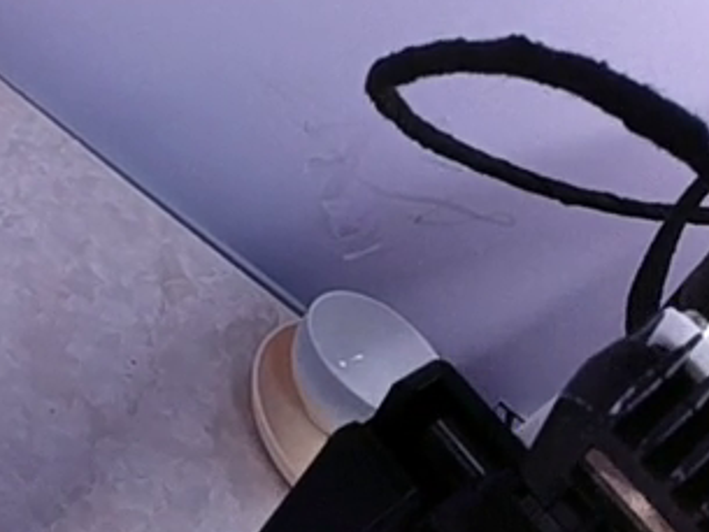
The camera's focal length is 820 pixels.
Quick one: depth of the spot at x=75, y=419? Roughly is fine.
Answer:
459 mm.
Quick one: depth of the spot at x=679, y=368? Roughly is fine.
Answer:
91 mm.
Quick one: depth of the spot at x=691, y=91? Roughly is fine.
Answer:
597 mm.
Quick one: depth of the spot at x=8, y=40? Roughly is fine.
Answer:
737 mm.
